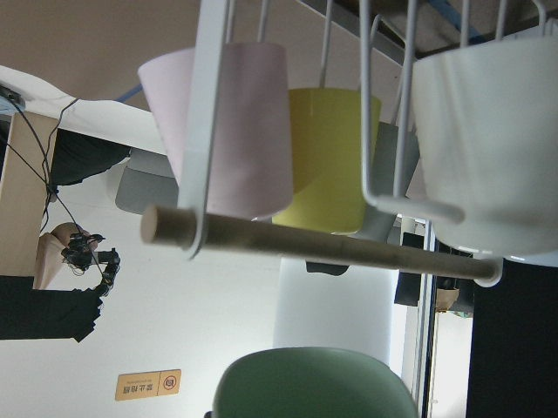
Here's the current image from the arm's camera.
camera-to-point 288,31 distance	12.7 in
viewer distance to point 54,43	15.0 in
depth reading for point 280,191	8.1 in
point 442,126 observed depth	6.8 in
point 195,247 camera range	5.2 in
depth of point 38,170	39.9 in
